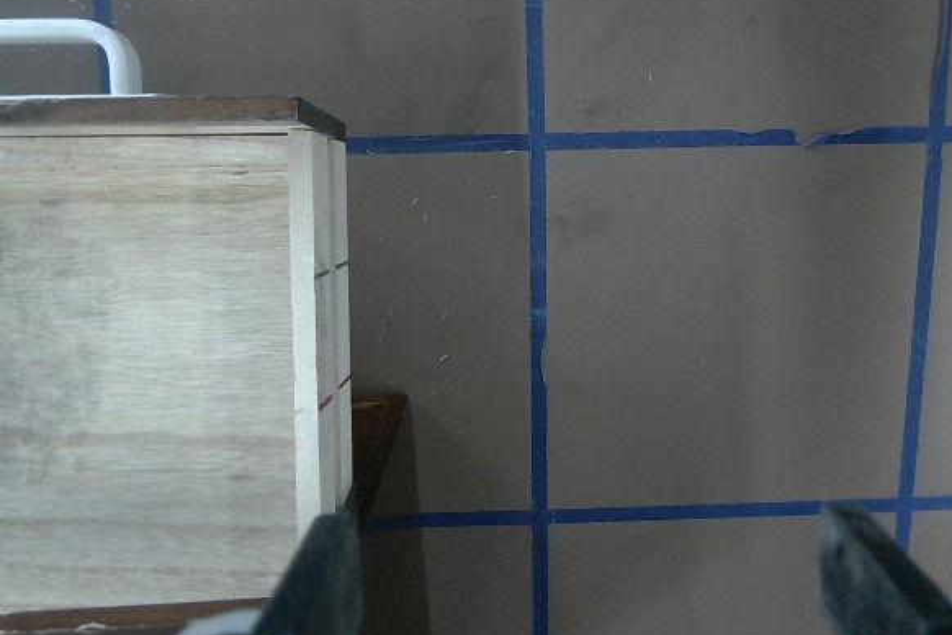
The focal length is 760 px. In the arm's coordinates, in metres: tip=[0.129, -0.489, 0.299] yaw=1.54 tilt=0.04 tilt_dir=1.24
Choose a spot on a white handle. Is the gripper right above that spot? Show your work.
White handle: pixel (82, 28)
Where the gripper would land: (533, 291)
Error right in the image ≈ -0.252 m
Error up in the image ≈ 0.160 m
Image right, in the arm's axes = (cos(yaw), sin(yaw)) = (cos(1.54), sin(1.54)) = (0.031, 1.000)
Image up, in the arm's axes = (-sin(yaw), cos(yaw)) = (-1.000, 0.031)
Move = error right · image right + error up · image up = -0.252 · (0.031, 1.000) + 0.160 · (-1.000, 0.031) = (-0.168, -0.247) m
Goal = tip + move = (0.129, -0.489) + (-0.168, -0.247) = (-0.039, -0.736) m
Length of the move = √((-0.168)² + (-0.247)²) = 0.299 m
Lined up (within 0.02 m)? 0.299 ≥ 0.02, so no
